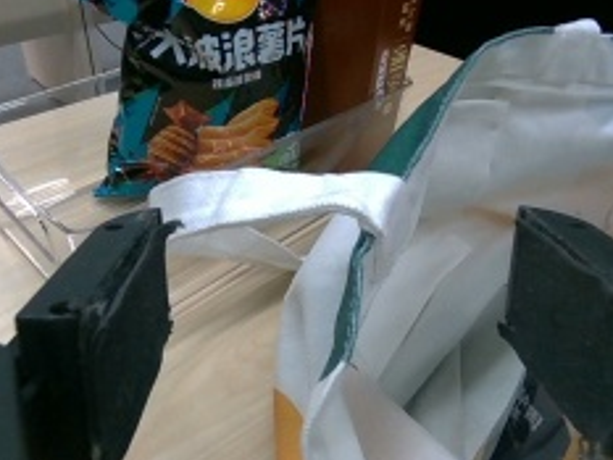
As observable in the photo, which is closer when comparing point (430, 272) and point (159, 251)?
point (159, 251)

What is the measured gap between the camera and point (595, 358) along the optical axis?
78 mm

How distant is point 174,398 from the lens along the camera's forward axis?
276 millimetres

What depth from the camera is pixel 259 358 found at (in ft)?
0.98

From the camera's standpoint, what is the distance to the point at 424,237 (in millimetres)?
345

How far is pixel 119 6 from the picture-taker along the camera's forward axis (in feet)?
1.07

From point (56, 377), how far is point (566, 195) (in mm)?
320

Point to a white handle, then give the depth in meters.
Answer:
[264, 206], 0.176 meters

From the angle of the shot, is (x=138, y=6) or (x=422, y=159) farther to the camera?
(x=138, y=6)

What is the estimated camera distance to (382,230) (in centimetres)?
16.3

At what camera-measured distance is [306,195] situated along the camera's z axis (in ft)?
0.57

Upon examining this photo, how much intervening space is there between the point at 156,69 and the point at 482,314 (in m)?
0.24

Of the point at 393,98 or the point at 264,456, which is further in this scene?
the point at 393,98

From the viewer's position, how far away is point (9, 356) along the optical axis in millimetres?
65

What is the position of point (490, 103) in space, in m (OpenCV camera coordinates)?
(0.090, -0.062, 0.279)

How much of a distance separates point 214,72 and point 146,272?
0.27 m

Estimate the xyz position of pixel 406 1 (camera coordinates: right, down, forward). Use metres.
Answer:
(0.061, -0.139, 0.340)

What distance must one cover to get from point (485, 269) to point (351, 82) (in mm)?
145
